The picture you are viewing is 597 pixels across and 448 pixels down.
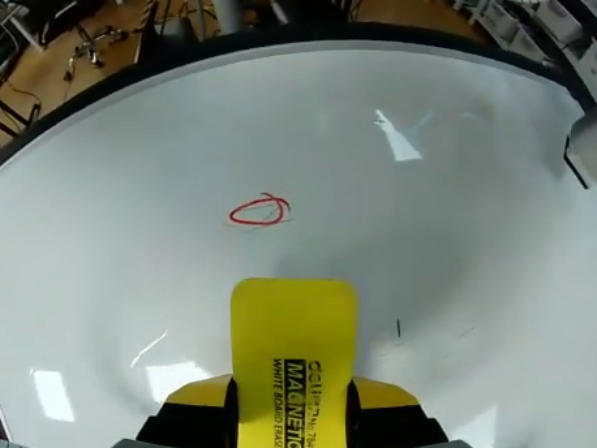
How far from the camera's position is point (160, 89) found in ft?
0.648

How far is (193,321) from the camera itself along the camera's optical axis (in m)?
0.152

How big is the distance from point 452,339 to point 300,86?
212mm

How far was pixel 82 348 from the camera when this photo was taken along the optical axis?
0.469ft

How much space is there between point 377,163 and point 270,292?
123 millimetres

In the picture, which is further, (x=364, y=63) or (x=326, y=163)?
(x=364, y=63)

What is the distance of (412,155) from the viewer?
182 millimetres

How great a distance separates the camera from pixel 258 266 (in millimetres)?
161

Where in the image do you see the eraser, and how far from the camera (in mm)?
(295, 379), 86 mm

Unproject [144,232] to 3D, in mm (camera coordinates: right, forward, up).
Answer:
(-104, 165, -3)

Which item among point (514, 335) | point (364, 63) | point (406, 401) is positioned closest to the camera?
point (406, 401)

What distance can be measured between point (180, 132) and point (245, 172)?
0.065 meters

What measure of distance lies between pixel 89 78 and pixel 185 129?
1.838 meters

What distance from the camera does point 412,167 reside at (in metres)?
0.179

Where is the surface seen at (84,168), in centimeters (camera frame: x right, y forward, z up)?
(-18.1, 17.9, 5.5)

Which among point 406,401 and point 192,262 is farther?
point 192,262

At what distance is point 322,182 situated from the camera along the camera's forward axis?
0.174m

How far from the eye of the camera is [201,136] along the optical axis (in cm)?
18.3
